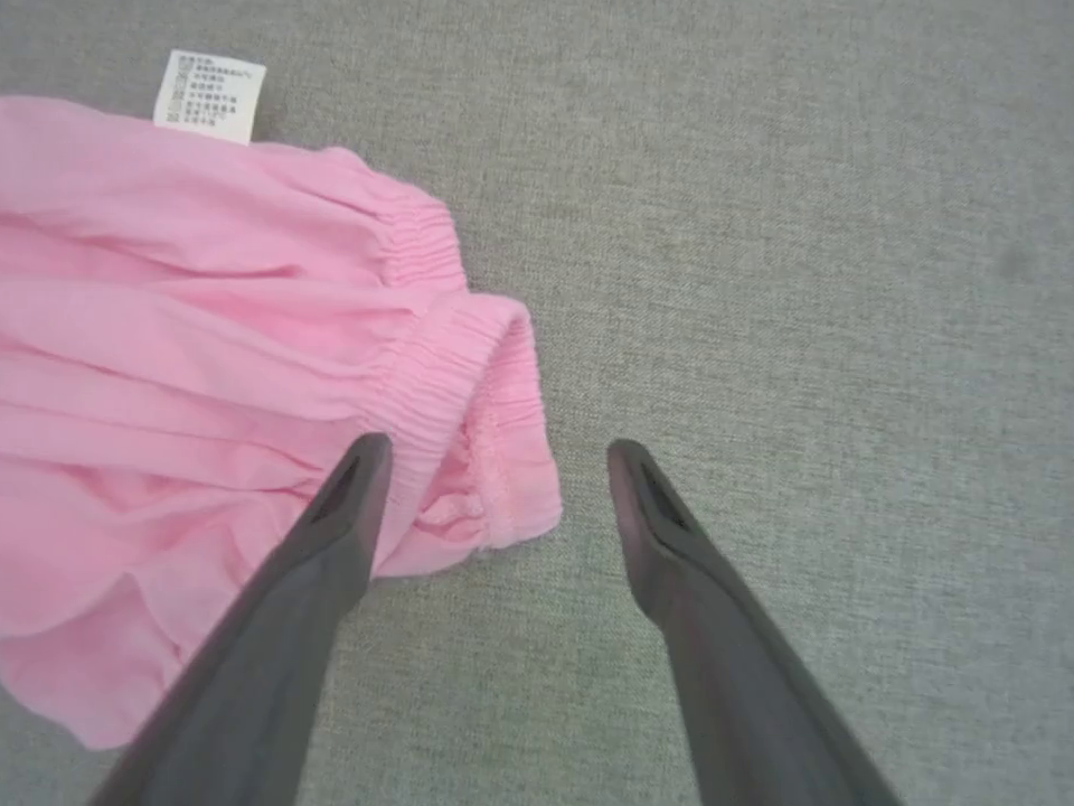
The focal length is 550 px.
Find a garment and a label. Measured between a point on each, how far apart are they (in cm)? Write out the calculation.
Garment: at (44, 393), depth ≈ 12.9 cm
Label: at (209, 94), depth ≈ 14.2 cm
Offset in the image plane ≈ 8.5 cm
Depth offset = 14.2 − 12.9 = 1.3 cm
Total distance = √(offset in the image plane² + depth offset²) = √(8.5² + 1.3²) = 8.6 cm
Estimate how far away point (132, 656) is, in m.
0.126
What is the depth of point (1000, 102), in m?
0.156
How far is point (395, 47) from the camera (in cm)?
16.1
